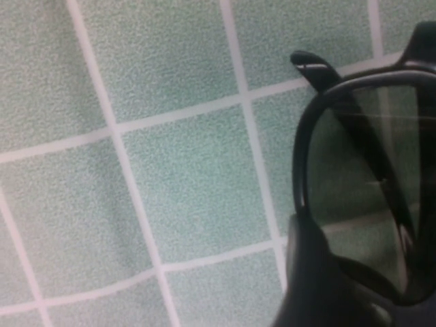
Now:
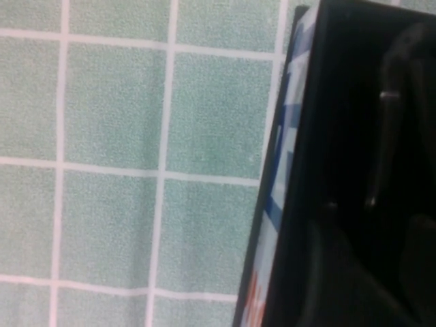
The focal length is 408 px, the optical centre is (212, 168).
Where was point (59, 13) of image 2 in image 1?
out of view
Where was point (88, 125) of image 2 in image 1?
out of view
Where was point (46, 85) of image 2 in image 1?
out of view
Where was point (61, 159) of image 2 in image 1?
out of view
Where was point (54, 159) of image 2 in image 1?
out of view
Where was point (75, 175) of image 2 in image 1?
out of view
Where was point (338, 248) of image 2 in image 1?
on the gripper
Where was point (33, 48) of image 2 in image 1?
out of view
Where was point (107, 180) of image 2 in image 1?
out of view
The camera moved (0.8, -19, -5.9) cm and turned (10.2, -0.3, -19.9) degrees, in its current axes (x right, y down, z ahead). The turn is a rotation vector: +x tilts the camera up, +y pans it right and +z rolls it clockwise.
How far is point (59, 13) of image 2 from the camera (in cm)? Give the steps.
Match in image 1: out of view, so can't triangulate
Depth: about 15.1 cm
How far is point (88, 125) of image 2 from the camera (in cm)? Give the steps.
Match in image 1: out of view, so can't triangulate
Depth: about 15.5 cm
